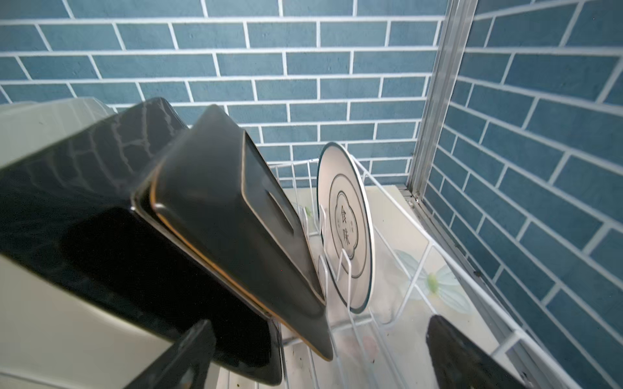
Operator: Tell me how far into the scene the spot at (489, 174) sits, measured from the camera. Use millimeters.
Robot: 343 millimeters or so.
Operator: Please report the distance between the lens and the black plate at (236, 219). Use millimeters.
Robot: 123 millimeters or so.
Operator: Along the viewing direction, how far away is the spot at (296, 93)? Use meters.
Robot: Around 0.441 meters.
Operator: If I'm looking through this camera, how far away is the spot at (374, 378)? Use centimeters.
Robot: About 21.7 centimeters from the camera.
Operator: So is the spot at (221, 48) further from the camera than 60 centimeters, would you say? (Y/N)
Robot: N.
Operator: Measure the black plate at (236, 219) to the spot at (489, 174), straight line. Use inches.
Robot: Close to 15.3 inches.
